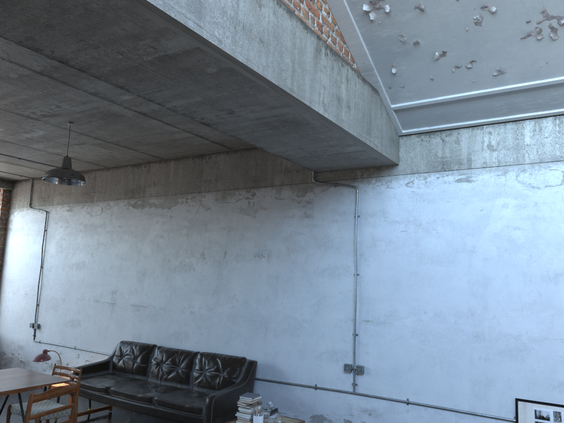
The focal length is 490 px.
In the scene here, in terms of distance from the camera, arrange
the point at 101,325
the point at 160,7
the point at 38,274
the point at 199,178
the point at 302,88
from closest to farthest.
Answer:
the point at 160,7 < the point at 302,88 < the point at 199,178 < the point at 101,325 < the point at 38,274

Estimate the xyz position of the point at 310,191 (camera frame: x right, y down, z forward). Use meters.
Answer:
(0.37, -0.26, 6.32)

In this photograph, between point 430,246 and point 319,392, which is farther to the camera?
point 319,392

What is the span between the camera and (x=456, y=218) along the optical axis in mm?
5290

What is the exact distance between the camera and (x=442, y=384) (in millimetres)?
5131

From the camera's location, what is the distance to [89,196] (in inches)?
345

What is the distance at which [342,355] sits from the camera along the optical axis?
227 inches

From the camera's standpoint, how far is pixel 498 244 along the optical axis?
16.5 feet

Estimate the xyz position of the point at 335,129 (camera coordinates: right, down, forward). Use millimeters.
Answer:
(494, -752, 4493)

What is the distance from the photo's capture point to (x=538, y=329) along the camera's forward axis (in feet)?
15.5

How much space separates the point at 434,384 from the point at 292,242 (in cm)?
238

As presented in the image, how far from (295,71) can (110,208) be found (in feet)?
18.5

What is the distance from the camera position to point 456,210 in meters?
5.30

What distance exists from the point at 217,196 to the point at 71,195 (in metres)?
3.52

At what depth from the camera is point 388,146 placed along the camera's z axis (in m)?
5.45

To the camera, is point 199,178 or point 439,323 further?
point 199,178

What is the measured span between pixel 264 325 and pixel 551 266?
3.43m

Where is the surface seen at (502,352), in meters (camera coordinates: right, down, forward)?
(2.20, 1.40, 4.87)

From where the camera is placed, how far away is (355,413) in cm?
559

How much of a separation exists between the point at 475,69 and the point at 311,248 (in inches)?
110

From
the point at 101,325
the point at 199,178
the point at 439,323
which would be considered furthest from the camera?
the point at 101,325

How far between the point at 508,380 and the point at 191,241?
4535 millimetres

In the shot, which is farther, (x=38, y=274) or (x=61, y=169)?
(x=38, y=274)
